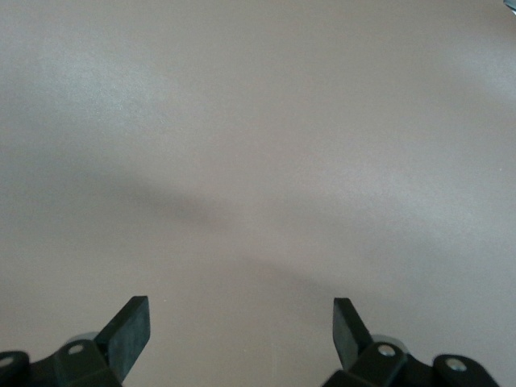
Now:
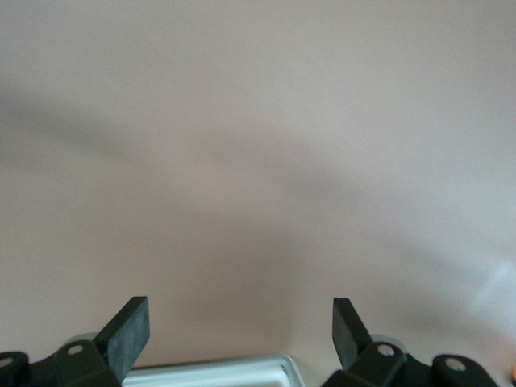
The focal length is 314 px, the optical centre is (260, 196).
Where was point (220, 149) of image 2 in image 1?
[279, 332]
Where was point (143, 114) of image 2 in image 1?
[201, 302]
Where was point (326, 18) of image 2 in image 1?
[385, 193]
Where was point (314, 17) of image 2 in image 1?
[371, 194]
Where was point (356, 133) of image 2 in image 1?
[438, 304]
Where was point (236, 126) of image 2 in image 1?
[296, 307]
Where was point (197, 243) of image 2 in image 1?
out of view
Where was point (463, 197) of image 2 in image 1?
out of view
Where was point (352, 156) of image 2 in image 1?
[437, 331]
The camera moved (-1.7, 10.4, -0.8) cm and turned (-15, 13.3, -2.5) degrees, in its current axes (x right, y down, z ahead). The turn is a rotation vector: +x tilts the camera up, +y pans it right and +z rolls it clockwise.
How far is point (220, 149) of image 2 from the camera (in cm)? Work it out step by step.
Match in image 1: (279, 332)
Lens distortion: small
Without the rotation = (279, 332) rotated by (15, -13.3, 2.5) degrees = (203, 243)
Disparity in y = 243 − 149 = 94 px
Pixels from centre = 243 − 196 = 47 px
Depth = (focal length × move down − pixels from centre × move ahead) / disparity = (314 × 10.4 − 47 × (-0.8)) / 94 = (3265.6 − (-37.6)) / 94 = 3303.2 / 94 = 35.1 cm
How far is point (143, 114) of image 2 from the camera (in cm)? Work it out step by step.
Match in image 1: (201, 302)
Lens distortion: small
Without the rotation = (201, 302) rotated by (15, -13.3, 2.5) degrees = (123, 216)
Disparity in y = 216 − 114 = 102 px
Pixels from centre = 216 − 196 = 20 px
Depth = (focal length × move down − pixels from centre × move ahead) / disparity = (314 × 10.4 − 20 × (-0.8)) / 102 = (3265.6 − (-16)) / 102 = 3281.6 / 102 = 32.2 cm
